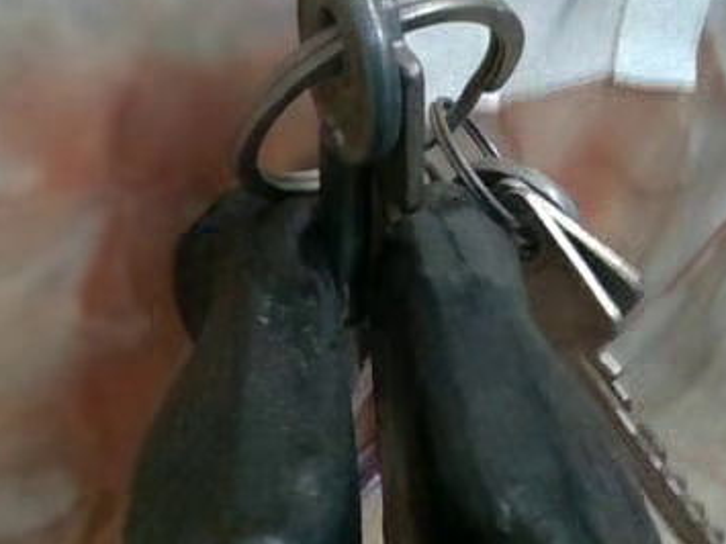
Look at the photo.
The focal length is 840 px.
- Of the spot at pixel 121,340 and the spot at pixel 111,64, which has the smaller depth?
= spot at pixel 111,64
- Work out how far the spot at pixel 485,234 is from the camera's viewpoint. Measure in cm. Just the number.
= 9.4
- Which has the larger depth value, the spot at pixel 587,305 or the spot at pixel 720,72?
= spot at pixel 720,72
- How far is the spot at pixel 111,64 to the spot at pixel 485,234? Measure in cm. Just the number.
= 4.5
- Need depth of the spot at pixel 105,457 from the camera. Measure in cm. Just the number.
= 11.4
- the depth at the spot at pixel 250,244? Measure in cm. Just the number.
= 9.5
